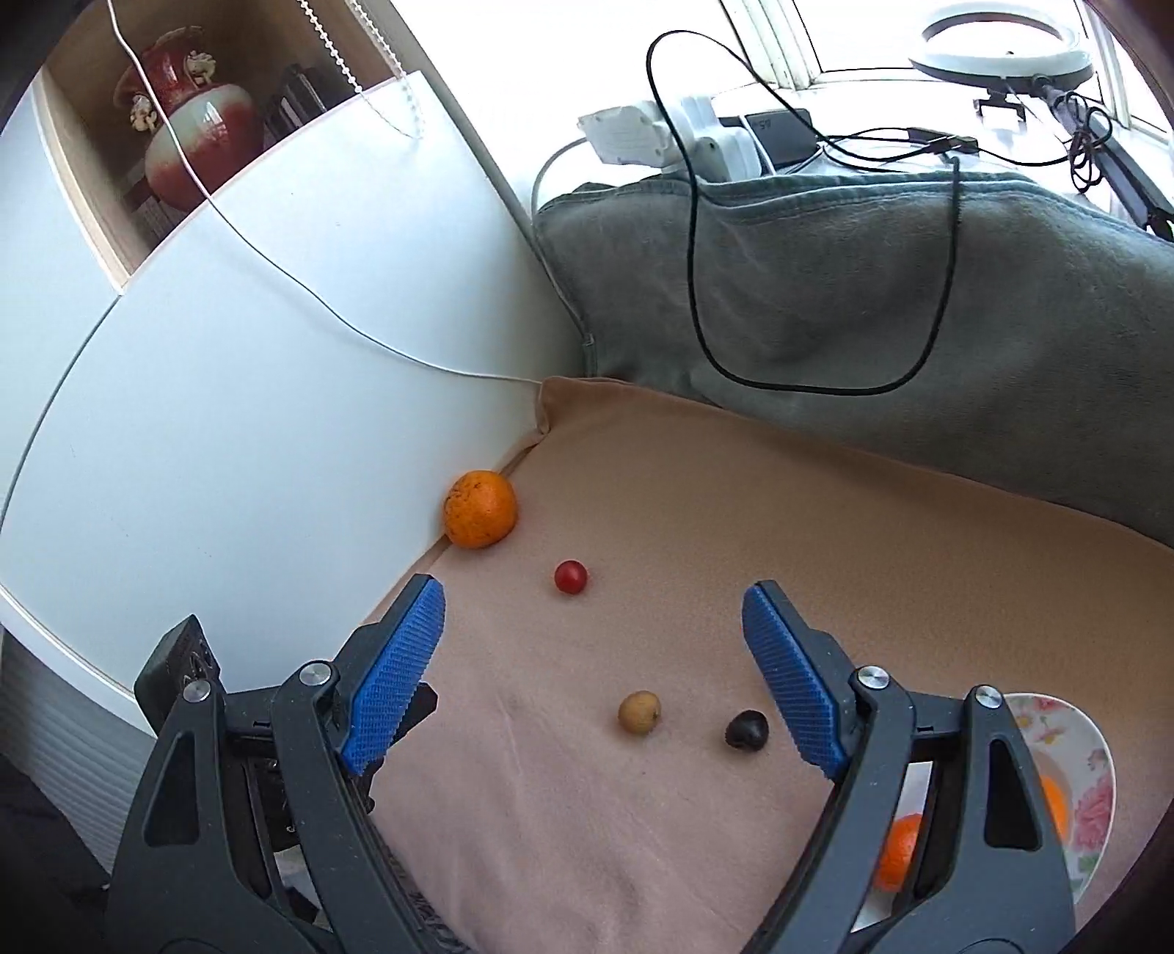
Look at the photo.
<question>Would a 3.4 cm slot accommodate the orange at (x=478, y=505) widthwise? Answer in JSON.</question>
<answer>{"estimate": false}</answer>
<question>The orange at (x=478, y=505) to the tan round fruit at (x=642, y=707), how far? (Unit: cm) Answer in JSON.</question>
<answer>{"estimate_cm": 22.0}</answer>
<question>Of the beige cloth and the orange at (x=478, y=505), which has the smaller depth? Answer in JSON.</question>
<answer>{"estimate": "beige cloth"}</answer>
